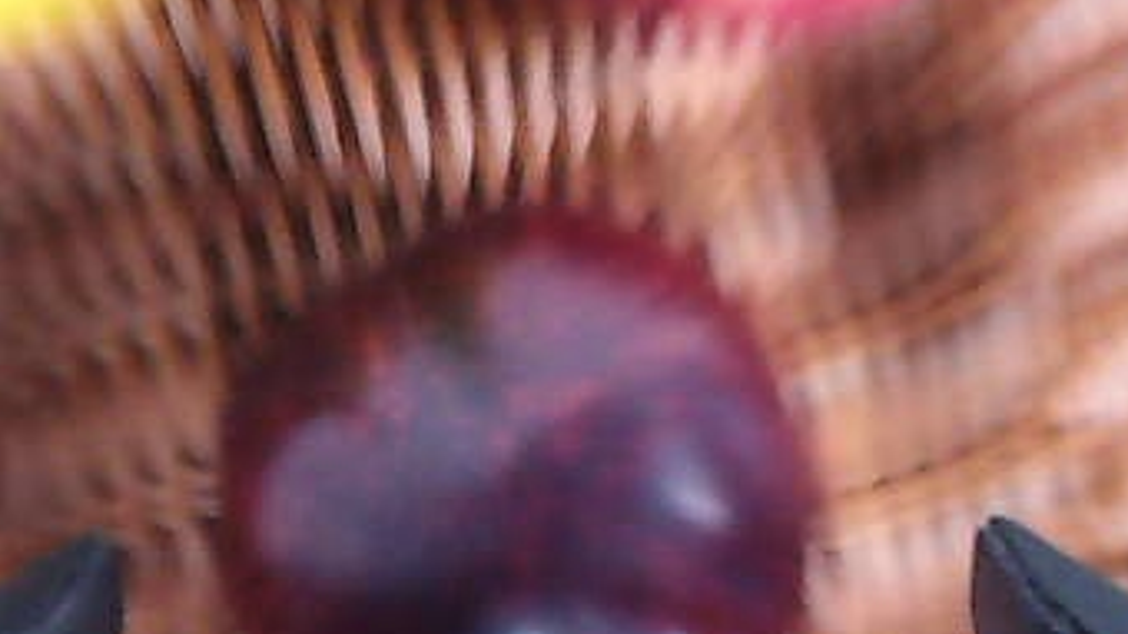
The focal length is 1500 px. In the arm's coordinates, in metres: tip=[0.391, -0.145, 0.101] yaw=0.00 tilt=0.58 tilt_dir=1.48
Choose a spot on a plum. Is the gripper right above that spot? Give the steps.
Plum: pixel (515, 519)
Where the gripper would land: (558, 568)
Offset right in the image ≈ -0.004 m
Offset up in the image ≈ 0.004 m
Image right, in the arm's axes = (cos(yaw), sin(yaw)) = (cos(0.00), sin(0.00)) = (1.000, 0.000)
Image up, in the arm's axes = (-sin(yaw), cos(yaw)) = (0.000, 1.000)
Move = offset right × image right + offset up × image up = -0.004 × (1.000, 0.000) + 0.004 × (0.000, 1.000) = (-0.004, 0.004) m
New position = tip + move = (0.391, -0.145) + (-0.004, 0.004) = (0.387, -0.141) m
Length of the move = √((-0.004)² + 0.004²) = 0.006 m
Lined up (within 0.02 m)? 0.006 < 0.02, so yes
